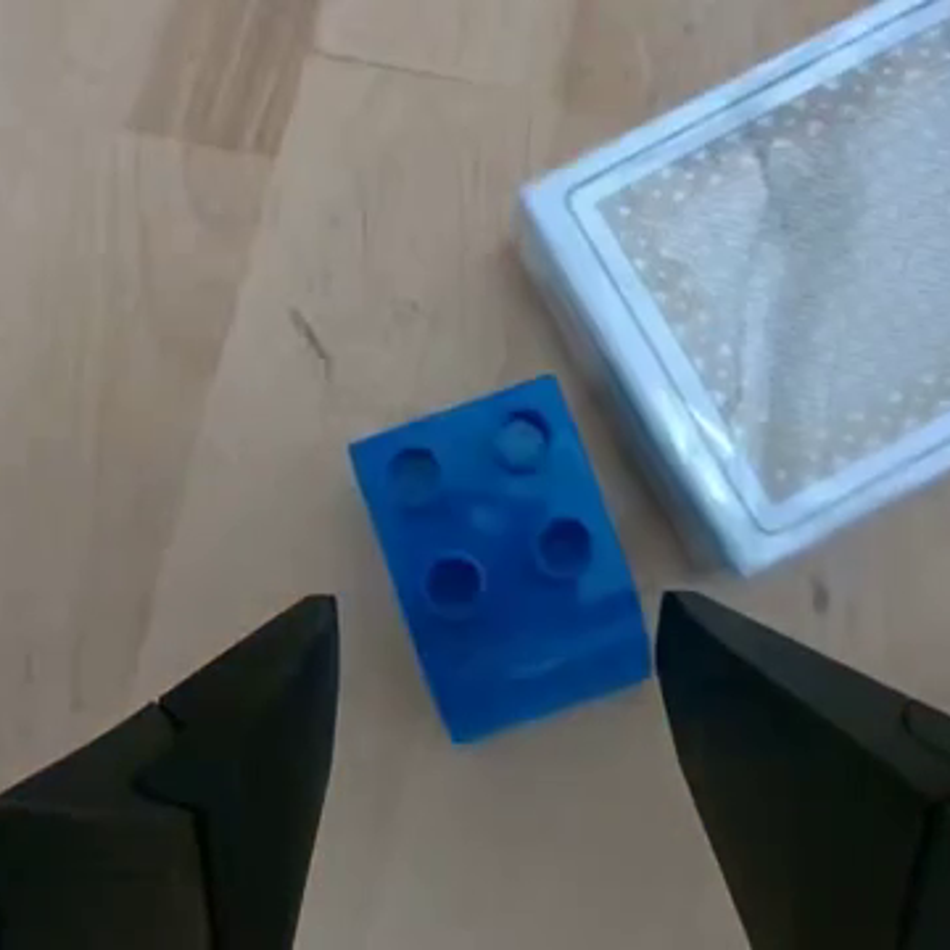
direction to move the white packet to reach the small blue brick near <505, 552>, left or right: left
The vertical direction in the picture that takes the white packet to the small blue brick near <505, 552> is down.
